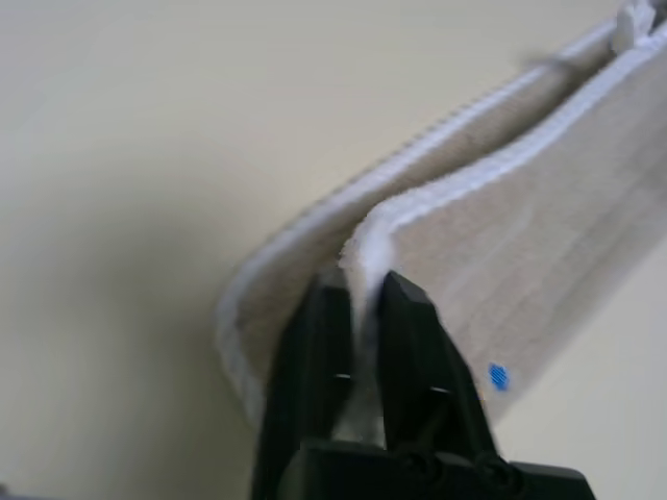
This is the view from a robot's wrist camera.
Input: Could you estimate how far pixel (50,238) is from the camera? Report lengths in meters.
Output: roughly 0.141 m
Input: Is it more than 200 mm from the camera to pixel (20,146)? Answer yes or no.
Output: no
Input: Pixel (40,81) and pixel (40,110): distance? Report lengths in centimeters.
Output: roughly 1.1 cm
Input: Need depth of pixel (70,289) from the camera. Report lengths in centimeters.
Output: roughly 14.0 cm
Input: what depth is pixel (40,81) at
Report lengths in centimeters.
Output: roughly 14.7 cm
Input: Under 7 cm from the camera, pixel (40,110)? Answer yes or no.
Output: no
